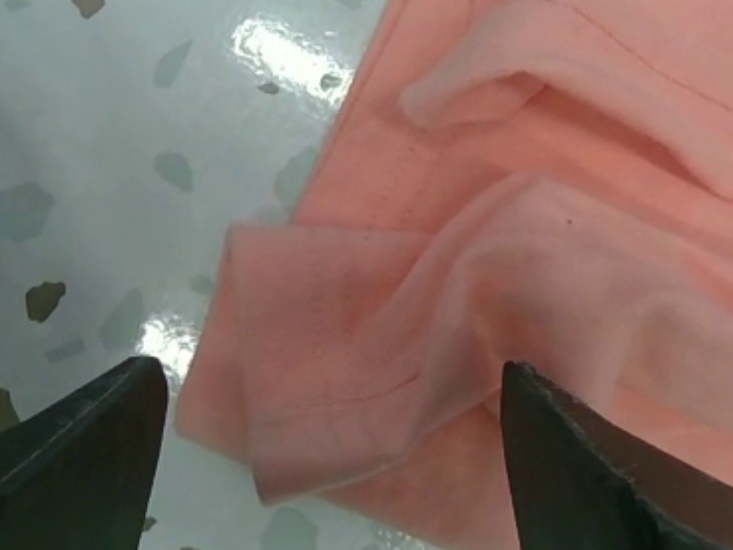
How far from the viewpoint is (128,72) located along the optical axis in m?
0.192

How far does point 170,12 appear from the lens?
190mm

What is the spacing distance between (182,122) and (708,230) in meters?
0.132

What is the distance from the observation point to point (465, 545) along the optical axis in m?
0.199

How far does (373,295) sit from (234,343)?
38mm

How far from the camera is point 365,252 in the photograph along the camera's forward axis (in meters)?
0.188

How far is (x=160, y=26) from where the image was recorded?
191 millimetres

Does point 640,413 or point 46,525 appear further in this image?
point 640,413

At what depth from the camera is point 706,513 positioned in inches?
3.10

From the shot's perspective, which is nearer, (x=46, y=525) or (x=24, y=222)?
(x=46, y=525)

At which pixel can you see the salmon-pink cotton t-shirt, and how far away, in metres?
(680, 126), 0.182 metres

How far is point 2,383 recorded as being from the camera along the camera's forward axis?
0.201 metres

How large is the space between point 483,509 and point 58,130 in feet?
0.469

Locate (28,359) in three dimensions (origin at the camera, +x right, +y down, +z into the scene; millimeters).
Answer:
(-87, 22, 200)

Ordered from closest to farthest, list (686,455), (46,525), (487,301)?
(46,525), (487,301), (686,455)

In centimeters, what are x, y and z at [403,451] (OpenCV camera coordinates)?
(0.9, 4.1, 18.2)

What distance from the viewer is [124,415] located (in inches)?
4.90
